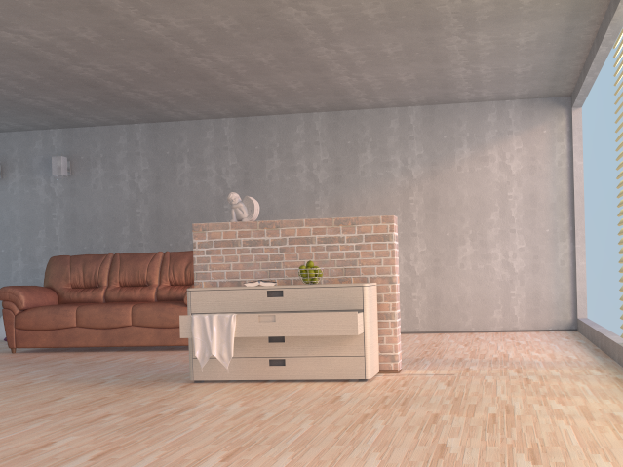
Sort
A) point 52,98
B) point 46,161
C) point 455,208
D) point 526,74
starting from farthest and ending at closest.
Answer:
point 46,161 > point 455,208 > point 52,98 > point 526,74

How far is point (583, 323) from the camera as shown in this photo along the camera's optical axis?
27.1ft

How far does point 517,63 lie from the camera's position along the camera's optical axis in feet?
25.0

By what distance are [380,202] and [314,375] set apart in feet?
14.3

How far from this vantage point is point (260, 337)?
546cm

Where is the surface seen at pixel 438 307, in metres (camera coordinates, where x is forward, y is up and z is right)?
(9.29, -0.80, 1.37)

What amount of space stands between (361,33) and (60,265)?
4.38 metres

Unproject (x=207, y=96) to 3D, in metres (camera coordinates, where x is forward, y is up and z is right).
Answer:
(8.67, 1.35, -1.03)

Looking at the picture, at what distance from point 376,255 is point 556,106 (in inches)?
167

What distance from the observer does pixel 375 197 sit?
31.1 ft

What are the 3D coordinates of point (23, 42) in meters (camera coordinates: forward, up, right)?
(6.62, 1.42, -2.14)

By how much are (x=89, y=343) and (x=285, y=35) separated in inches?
141

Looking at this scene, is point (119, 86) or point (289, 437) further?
point (119, 86)

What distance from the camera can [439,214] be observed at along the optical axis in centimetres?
933

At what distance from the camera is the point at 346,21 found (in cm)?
625

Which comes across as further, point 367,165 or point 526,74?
point 367,165

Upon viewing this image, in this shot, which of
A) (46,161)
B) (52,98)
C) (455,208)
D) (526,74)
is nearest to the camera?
(526,74)

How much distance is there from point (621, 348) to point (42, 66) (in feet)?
16.7

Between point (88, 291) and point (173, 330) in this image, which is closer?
point (173, 330)

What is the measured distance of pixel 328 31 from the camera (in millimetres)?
6490

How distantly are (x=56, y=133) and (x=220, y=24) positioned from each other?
15.4 ft

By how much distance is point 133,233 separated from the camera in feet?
33.1

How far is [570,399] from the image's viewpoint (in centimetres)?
434
